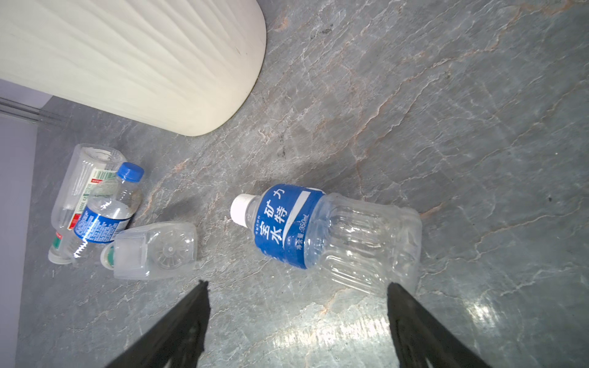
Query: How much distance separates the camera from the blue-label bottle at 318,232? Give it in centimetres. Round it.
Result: About 16 cm.
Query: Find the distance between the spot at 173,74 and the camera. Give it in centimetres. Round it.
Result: About 20 cm.
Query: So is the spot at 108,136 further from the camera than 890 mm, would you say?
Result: No.
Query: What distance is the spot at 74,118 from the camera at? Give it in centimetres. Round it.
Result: About 51 cm.
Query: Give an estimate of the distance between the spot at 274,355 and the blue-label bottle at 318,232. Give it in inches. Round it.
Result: About 6 in.
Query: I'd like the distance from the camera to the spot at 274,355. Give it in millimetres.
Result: About 210 mm.
